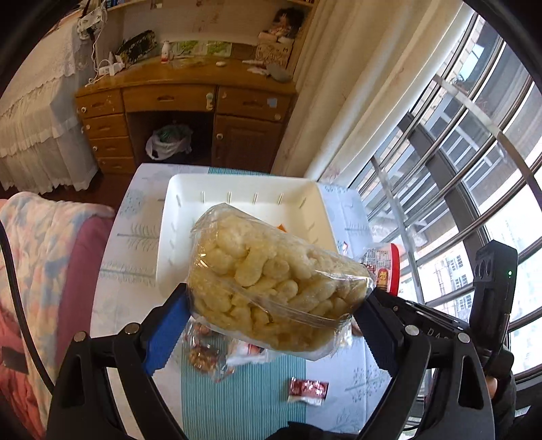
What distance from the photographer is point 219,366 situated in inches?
11.23

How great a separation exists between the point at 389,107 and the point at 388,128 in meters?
0.07

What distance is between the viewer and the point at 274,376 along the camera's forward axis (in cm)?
32.0

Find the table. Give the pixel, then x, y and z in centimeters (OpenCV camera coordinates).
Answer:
(115, 270), at (-32.1, 8.5, 34.0)

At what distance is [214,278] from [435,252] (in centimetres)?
52.2

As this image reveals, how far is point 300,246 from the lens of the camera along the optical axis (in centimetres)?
9.8

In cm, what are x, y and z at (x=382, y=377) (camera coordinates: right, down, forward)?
(26.6, 34.8, 34.6)

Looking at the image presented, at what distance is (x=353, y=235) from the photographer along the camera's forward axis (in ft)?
1.73

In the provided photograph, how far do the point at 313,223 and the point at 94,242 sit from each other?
0.70 metres

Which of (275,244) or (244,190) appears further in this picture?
(244,190)

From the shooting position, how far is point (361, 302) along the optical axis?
9.6 centimetres

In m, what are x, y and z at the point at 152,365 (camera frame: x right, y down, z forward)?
(-0.049, 0.057, 0.064)

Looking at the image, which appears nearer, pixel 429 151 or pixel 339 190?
pixel 429 151

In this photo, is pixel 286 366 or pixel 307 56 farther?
pixel 307 56

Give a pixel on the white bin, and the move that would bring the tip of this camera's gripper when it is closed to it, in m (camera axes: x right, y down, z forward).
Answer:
[169, 216], offset (-0.188, -0.059, 0.229)

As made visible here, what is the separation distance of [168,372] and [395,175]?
81.9 cm

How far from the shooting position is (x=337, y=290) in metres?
0.09

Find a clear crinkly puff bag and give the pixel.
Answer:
(271, 288)

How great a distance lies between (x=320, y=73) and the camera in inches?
22.29

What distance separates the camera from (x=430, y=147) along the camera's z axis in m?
0.40
